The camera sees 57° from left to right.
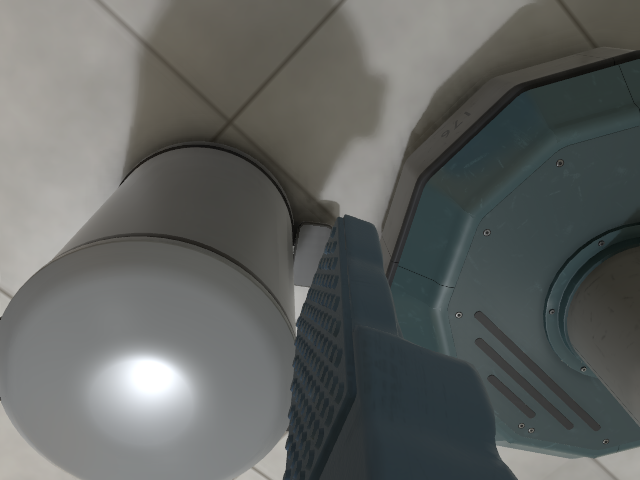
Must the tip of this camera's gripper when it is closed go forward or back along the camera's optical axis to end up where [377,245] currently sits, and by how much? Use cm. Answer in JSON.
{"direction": "back", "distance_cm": 1.8}

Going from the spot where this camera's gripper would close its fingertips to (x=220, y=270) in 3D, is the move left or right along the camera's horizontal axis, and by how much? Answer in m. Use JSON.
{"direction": "left", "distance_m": 0.075}

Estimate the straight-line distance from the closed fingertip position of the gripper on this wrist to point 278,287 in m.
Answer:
0.375

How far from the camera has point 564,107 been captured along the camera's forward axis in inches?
23.95

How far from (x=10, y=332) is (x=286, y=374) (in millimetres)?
216

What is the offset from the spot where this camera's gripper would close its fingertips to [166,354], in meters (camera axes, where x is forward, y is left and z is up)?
(0.299, 0.114, -0.079)

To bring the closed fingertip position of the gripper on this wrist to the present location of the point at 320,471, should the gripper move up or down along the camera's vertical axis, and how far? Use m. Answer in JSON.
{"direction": "down", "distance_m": 0.025}

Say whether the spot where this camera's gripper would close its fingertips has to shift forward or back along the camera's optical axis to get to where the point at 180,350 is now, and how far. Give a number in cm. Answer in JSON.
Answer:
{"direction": "forward", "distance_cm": 30.0}

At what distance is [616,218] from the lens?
0.629m

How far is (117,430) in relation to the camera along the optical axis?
1.524ft

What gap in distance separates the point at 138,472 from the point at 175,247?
0.199 meters

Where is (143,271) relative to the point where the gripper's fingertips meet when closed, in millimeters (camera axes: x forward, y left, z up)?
(289, 129, -16)

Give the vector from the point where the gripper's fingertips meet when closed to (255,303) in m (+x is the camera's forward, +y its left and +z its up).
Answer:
(0.312, 0.049, -0.042)

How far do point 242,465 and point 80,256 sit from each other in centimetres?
22.4

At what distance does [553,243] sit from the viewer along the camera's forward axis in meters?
0.635

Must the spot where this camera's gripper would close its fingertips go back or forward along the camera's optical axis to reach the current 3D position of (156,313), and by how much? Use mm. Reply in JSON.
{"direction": "forward", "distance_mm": 293}

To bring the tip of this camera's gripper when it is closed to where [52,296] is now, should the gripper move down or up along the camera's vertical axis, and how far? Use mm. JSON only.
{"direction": "down", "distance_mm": 35}

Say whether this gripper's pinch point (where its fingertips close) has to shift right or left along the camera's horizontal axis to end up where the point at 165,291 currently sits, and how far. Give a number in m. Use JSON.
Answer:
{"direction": "left", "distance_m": 0.113}

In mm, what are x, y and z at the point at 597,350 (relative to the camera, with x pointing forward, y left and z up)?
(586, -277, -110)

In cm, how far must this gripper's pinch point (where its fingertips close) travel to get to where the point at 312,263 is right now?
65.4
